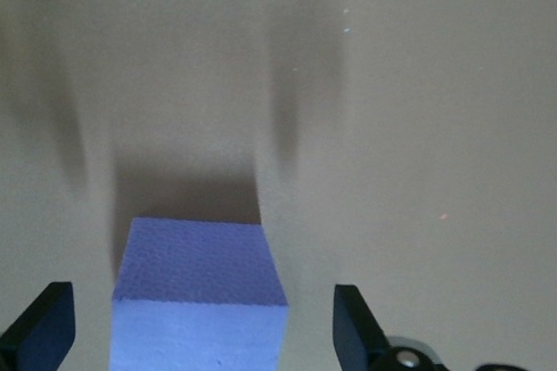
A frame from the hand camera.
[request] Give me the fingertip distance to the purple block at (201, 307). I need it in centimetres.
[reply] 1.5
